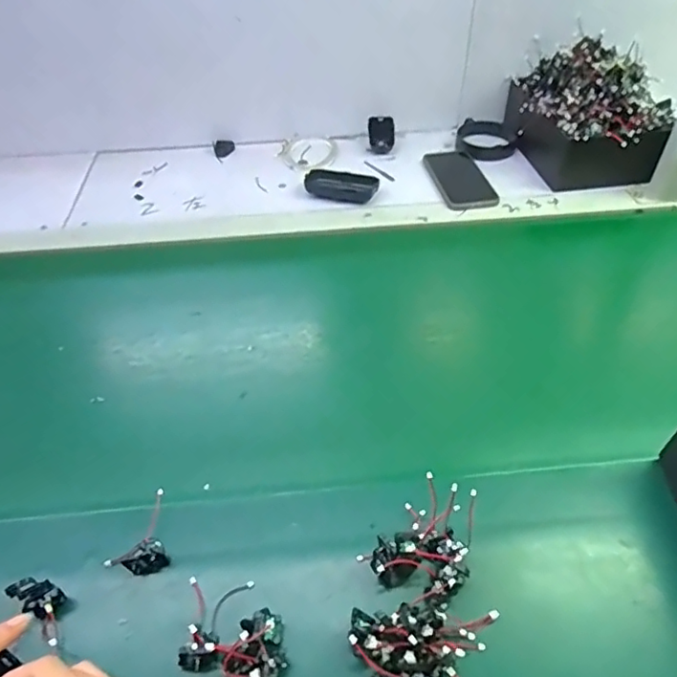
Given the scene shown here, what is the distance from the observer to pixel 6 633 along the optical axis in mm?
358

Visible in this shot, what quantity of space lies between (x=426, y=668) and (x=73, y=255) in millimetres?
684

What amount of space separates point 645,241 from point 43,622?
2.747 feet

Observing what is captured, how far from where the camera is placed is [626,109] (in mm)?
790

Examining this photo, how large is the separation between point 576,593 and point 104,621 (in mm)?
374

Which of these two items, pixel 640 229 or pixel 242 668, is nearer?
pixel 242 668

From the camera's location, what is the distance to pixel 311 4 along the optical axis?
1.113 m

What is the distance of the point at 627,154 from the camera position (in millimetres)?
804

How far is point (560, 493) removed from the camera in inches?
19.31

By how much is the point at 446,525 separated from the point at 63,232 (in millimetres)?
667

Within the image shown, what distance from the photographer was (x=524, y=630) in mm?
427

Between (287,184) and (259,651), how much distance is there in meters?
0.669

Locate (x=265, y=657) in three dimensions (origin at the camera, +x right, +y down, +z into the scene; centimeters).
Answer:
(-5.3, 22.9, 40.2)

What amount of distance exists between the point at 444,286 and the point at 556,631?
0.442 meters

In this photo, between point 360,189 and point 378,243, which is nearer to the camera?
point 378,243

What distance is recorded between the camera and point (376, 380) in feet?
2.455

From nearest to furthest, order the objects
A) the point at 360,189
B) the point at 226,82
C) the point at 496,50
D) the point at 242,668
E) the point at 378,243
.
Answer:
the point at 242,668 < the point at 378,243 < the point at 360,189 < the point at 496,50 < the point at 226,82

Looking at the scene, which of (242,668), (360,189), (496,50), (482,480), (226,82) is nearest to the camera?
(242,668)

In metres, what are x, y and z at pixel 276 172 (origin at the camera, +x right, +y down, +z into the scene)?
(-0.100, -0.269, 0.906)

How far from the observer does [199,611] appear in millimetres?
443

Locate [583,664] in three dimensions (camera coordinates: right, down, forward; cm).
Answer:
(18.2, 24.2, 41.5)

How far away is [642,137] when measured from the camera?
2.595 ft

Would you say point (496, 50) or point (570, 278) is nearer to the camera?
point (570, 278)
